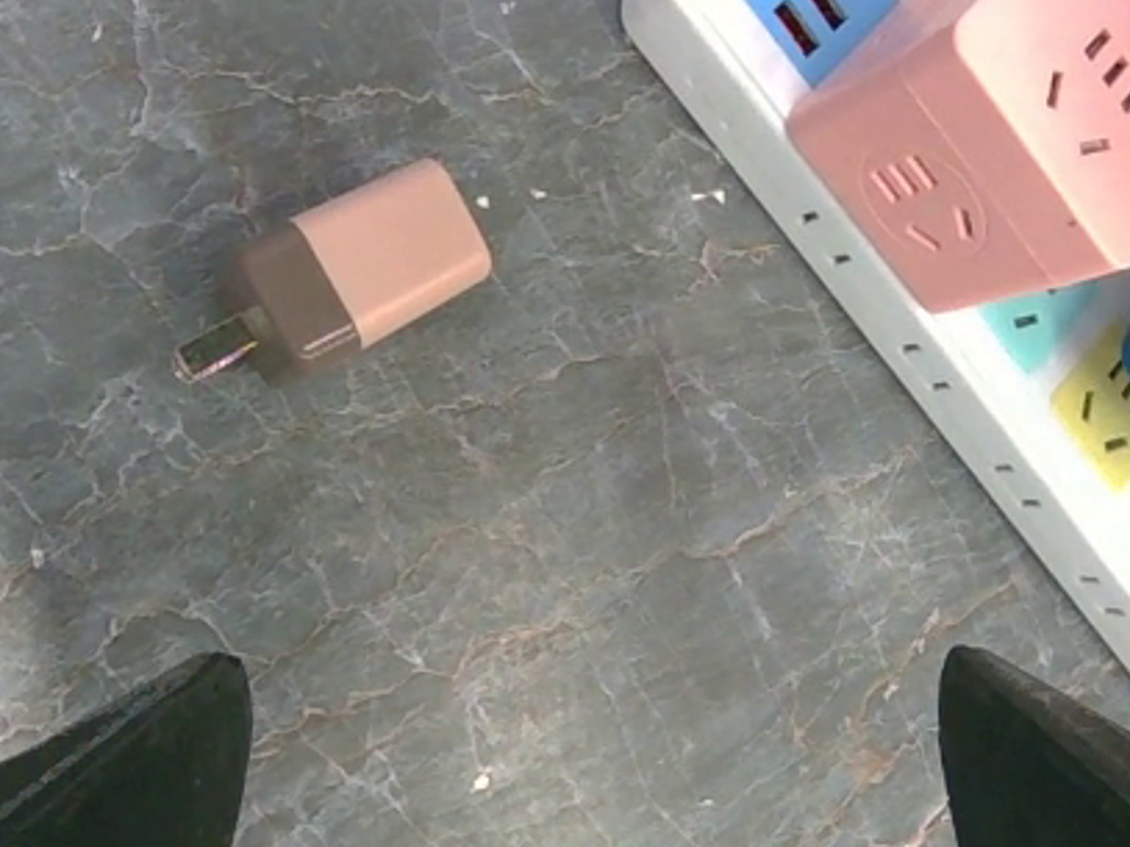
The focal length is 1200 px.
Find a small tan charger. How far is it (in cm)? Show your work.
Pixel: (353, 273)
Edges: (175, 360), (468, 214)
Span in the image = sqrt((468 - 175)^2 + (360 - 214)^2) = 327 px
Actual span ≈ 6.1 cm
Depth = focal length * actual span / span in the image = 1200 * 6.1 / 327 = 22.4 cm
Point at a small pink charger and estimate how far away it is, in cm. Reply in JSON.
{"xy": [1023, 123], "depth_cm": 22.0}
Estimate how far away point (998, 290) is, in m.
0.257
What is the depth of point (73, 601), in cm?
24.2
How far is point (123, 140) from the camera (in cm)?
24.3
